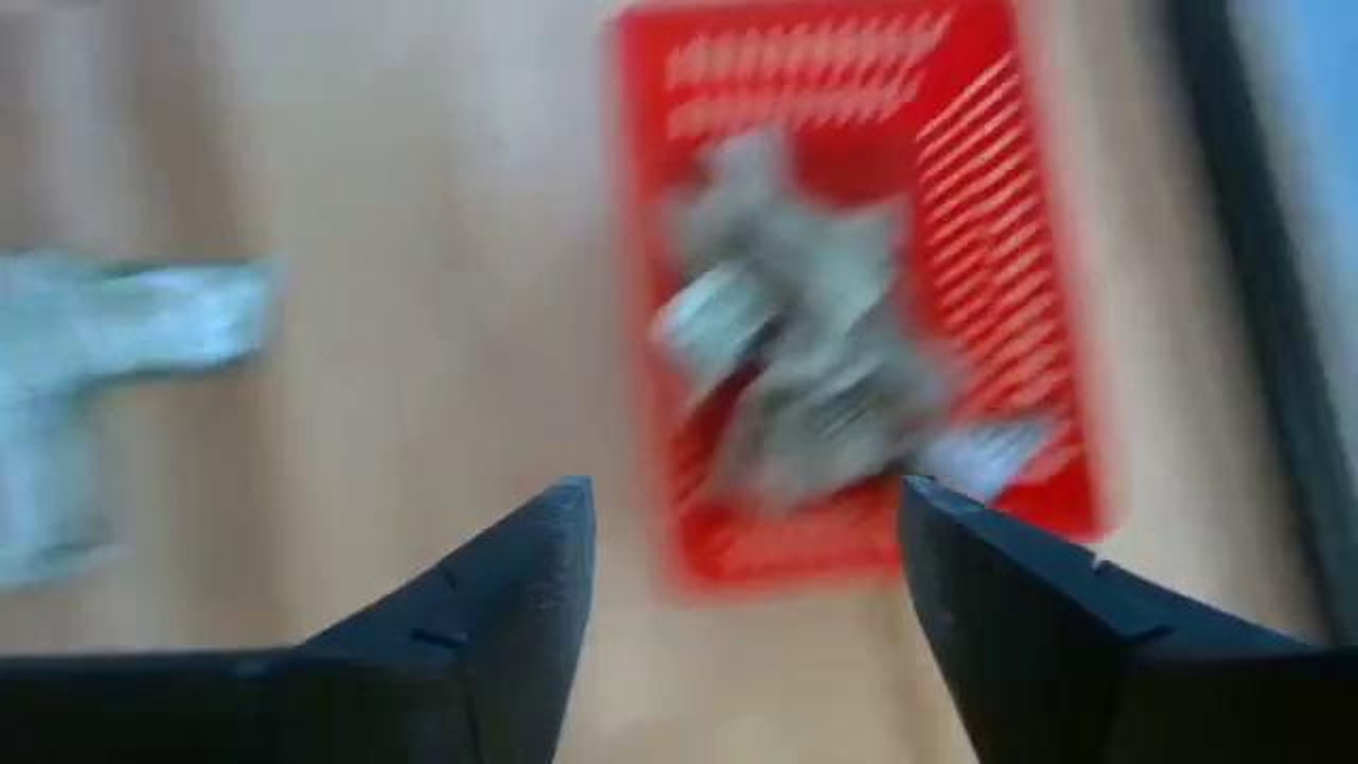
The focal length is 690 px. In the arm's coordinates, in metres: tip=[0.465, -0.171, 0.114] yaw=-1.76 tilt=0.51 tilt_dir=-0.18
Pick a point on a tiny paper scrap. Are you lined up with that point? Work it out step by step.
Tiny paper scrap: at (100, 325)
Going straight down, the gripper lands at: (723, 494)
Offset right in the picture ≈ -0.198 m
Offset up in the picture ≈ 0.052 m
Picture right, in the arm's axes = (cos(yaw), sin(yaw)) = (cos(-1.76), sin(-1.76)) = (-0.188, -0.982)
Picture up, in the arm's axes = (-sin(yaw), cos(yaw)) = (0.982, -0.188)
Move = offset right × picture right + offset up × picture up = -0.198 × (-0.188, -0.982) + 0.052 × (0.982, -0.188) = (0.088, 0.185) m
Target = tip + move = (0.465, -0.171) + (0.088, 0.185) = (0.553, 0.014) m
Distance to move = √(0.088² + 0.185²) = 0.205 m
Lined up (within 0.02 m)? 0.205 ≥ 0.02, so no
